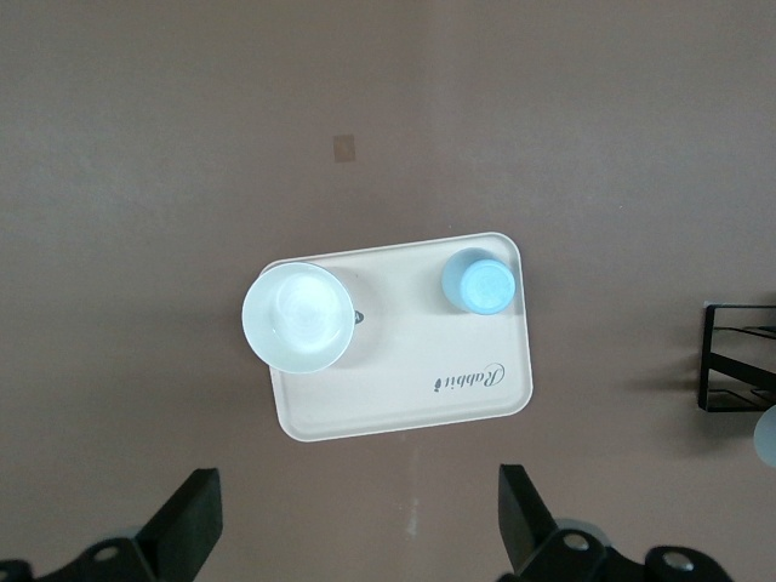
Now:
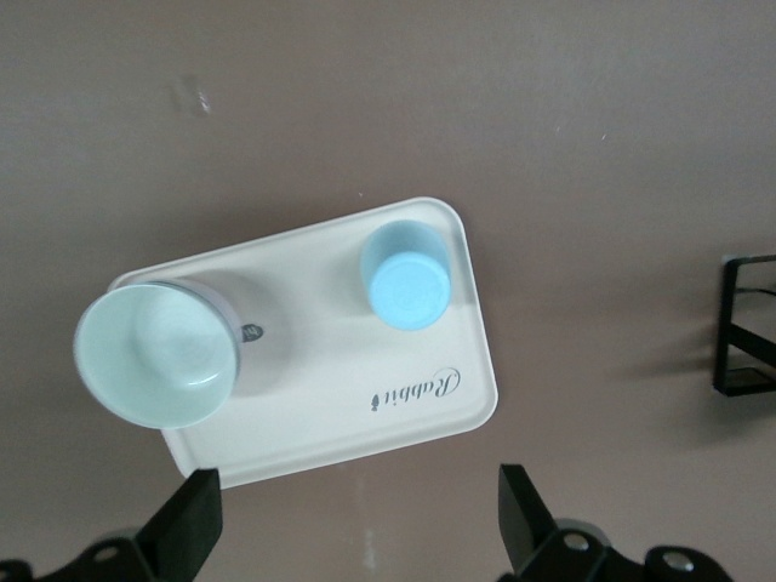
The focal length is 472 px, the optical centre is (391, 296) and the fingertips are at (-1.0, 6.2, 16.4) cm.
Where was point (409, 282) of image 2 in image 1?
[487, 279]
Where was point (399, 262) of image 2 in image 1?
[481, 265]
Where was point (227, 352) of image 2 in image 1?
[337, 327]
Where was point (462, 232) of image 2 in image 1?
[519, 260]
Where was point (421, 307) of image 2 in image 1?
[494, 298]
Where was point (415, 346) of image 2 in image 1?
[473, 343]
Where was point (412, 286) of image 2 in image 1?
[489, 283]
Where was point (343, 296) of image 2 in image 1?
[427, 298]
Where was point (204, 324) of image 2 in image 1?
[325, 303]
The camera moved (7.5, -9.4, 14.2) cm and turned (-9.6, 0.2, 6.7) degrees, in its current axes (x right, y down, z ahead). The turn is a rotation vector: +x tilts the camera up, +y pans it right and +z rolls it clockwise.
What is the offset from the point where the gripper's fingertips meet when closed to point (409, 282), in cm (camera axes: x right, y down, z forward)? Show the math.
Same point in image 1: (487, 279)
Lens distortion: small
Without the rotation = (487, 279) rotated by (9.6, -0.2, -6.7) degrees = (480, 187)
Shift in y = 187 - 282 = -95 px
Pixels from centre = 187 - 296 = -109 px
Depth = (focal length · move down - pixels from centre · move ahead) / shift = (472 · (-9.4) - (-109) · 14.2) / (-95) = (-4436.8 - (-1547.8)) / (-95) = -2889 / (-95) = 30.4 cm
Right of the camera = (x - centre x) · depth / focal length = (409 - 391) · 30.4 / 472 = 1.2 cm
Down from the camera = (y - centre y) · depth / focal length = (282 - 296) · 30.4 / 472 = -0.9 cm
Offset = (right, down, depth) - fingertips = (1.2, -0.9, 30.4) - (-1.0, 6.2, 16.4) = (2.2, -7.1, 14.0) cm
Would closing now pinch that exact spot? no
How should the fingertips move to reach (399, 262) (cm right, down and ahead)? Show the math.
Same point in image 1: (481, 265)
Lens distortion: small
Without the rotation = (481, 265) rotated by (9.6, -0.2, -6.7) degrees = (473, 174)
Shift in y = 174 - 262 = -88 px
Pixels from centre = 174 - 296 = -122 px
Depth = (focal length · move down - pixels from centre · move ahead) / shift = (472 · (-9.4) - (-122) · 14.2) / (-88) = (-4436.8 - (-1732.4)) / (-88) = -2704.4 / (-88) = 30.7 cm
Right of the camera = (x - centre x) · depth / focal length = (399 - 391) · 30.7 / 472 = 0.5 cm
Down from the camera = (y - centre y) · depth / focal length = (262 - 296) · 30.7 / 472 = -2.2 cm
Offset = (right, down, depth) - fingertips = (0.5, -2.2, 30.7) - (-1.0, 6.2, 16.4) = (1.5, -8.4, 14.3) cm
Would closing now pinch that exact spot? no
